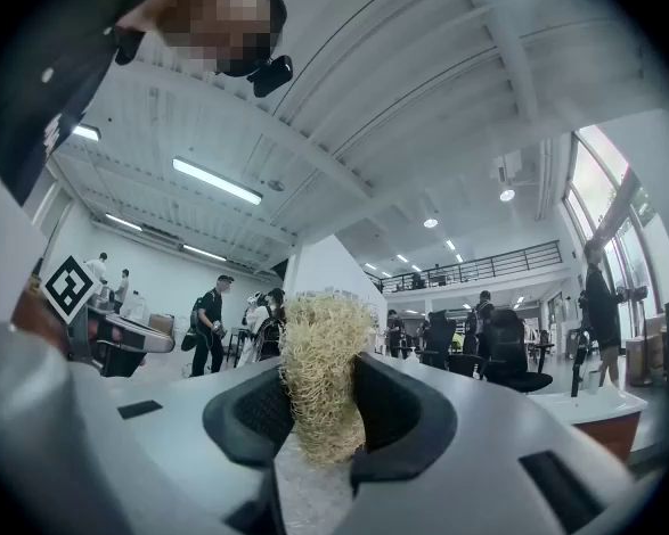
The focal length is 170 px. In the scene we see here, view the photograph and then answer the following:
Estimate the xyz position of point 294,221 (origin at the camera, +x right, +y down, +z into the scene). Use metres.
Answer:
(-0.712, -0.829, 3.006)

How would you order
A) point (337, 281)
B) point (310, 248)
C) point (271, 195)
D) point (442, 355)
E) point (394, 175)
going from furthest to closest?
point (337, 281), point (310, 248), point (271, 195), point (394, 175), point (442, 355)

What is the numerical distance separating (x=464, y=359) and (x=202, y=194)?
14.118 feet

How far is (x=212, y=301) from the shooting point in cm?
232.1

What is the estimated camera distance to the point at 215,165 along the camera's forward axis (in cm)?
184.3

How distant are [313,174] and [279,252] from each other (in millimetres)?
2276

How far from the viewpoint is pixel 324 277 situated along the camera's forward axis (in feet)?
14.201

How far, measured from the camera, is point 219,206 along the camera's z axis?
2.637 metres

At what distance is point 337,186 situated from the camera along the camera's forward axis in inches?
84.64

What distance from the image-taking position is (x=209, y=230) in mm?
3543

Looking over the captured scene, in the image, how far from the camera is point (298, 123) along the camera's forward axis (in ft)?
4.544

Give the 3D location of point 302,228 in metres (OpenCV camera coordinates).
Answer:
(-0.605, -0.749, 3.218)

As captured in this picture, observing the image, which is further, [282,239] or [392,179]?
[282,239]

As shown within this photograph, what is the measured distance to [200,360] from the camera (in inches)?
76.34

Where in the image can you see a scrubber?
[320, 396]

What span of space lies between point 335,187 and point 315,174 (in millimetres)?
320

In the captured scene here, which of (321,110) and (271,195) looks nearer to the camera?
(321,110)

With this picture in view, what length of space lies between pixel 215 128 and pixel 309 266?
7.921 ft
